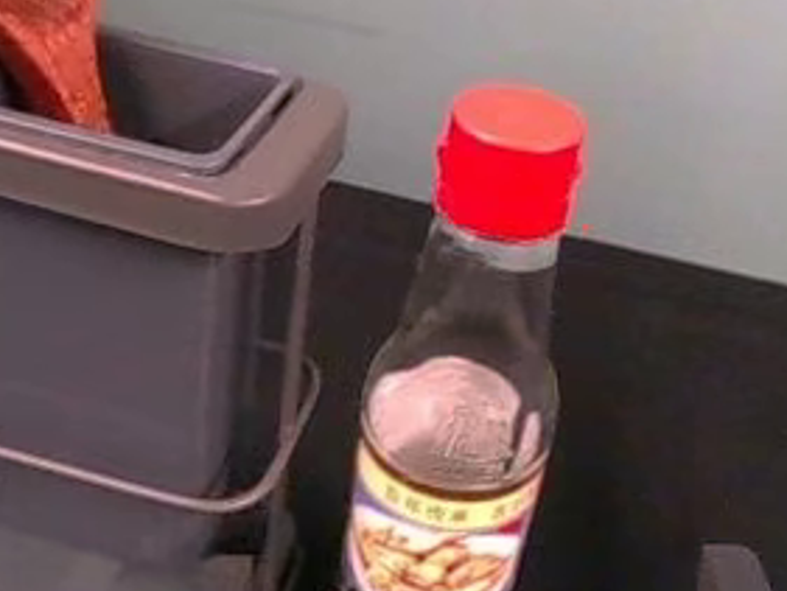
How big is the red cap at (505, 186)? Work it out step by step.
Actual size ≈ 3.4 cm
Edges: (498, 240), (520, 87)
Apparent size = √((520 − 498)² + (240 − 87)²) = 155 px
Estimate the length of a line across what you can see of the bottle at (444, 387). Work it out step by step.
Actual size ≈ 4.4 cm
Edges: (372, 371), (555, 412)
Apparent size = √((555 − 372)² + (412 − 371)²) = 188 px
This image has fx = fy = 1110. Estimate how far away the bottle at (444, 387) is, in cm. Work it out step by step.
Depth = focal length × actual size ÷ apparent size = 1110 × 4.4 ÷ 188 = 26.0 cm
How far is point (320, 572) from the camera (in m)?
0.33
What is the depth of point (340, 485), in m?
0.36
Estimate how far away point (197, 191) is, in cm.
20.0
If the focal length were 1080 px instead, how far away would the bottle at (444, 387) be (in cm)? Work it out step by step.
Depth = focal length × actual size ÷ apparent size = 1080 × 4.4 ÷ 188 = 25.3 cm
